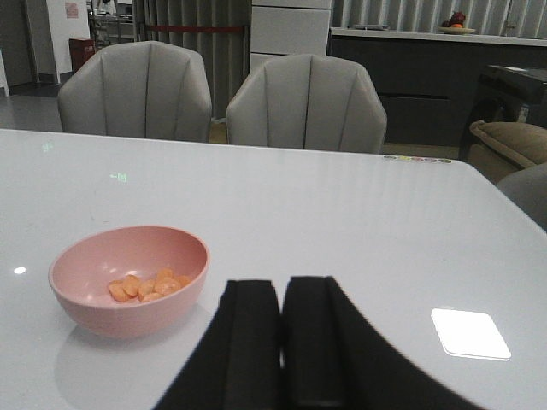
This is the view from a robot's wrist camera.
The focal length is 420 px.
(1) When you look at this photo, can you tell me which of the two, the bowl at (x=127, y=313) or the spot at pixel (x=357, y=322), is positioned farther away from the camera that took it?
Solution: bowl at (x=127, y=313)
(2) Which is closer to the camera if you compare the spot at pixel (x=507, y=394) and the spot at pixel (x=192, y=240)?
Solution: spot at pixel (x=507, y=394)
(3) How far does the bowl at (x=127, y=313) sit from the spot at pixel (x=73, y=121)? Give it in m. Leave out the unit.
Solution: 1.144
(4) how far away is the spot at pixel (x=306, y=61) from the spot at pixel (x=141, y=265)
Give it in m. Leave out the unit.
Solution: 1.039
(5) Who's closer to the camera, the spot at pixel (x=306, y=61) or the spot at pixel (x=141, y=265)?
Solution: spot at pixel (x=141, y=265)
